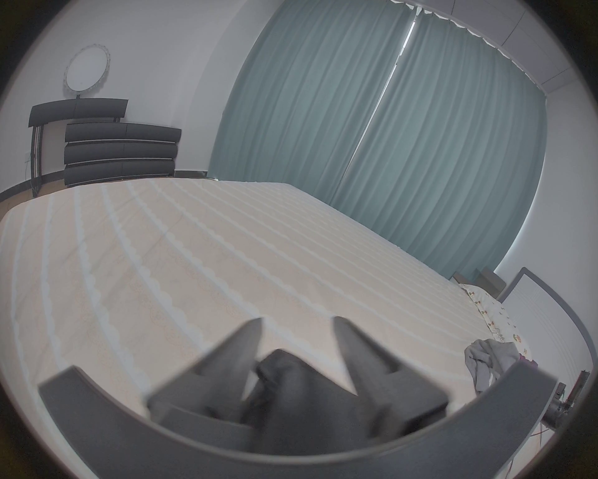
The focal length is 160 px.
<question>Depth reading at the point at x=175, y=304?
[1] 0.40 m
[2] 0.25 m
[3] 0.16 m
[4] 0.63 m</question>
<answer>[3] 0.16 m</answer>
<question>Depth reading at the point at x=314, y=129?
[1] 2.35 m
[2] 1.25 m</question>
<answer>[2] 1.25 m</answer>
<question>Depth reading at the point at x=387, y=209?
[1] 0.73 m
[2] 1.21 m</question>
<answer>[2] 1.21 m</answer>
